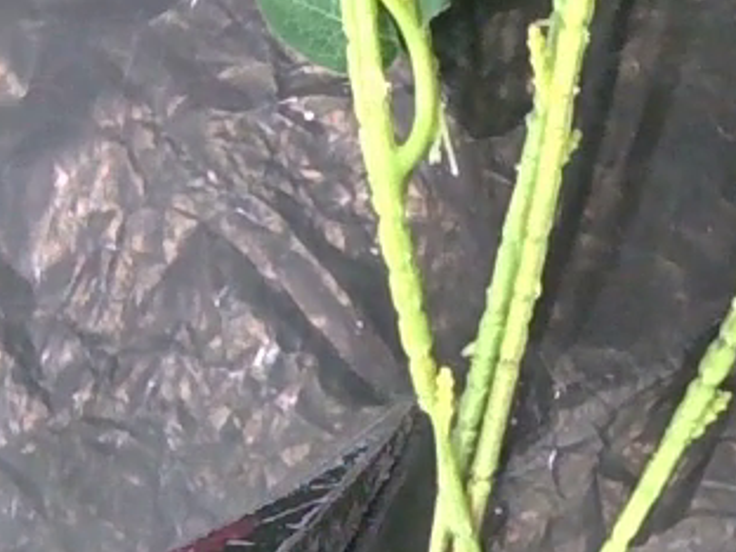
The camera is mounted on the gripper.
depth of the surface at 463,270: 22.0 cm.
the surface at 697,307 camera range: 19.9 cm.
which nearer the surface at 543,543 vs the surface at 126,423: The surface at 543,543.
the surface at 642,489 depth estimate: 20.3 cm.
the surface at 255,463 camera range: 24.9 cm.
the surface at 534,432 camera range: 21.8 cm.
